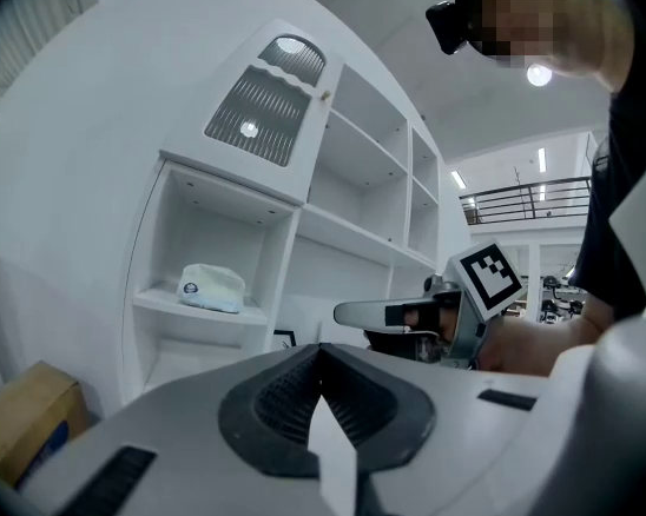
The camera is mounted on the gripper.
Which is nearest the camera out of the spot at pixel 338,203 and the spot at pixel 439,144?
the spot at pixel 338,203
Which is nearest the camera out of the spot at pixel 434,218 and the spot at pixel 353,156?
the spot at pixel 353,156
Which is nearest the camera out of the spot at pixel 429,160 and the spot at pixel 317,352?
the spot at pixel 317,352
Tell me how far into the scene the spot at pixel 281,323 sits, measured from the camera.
60.0 cm
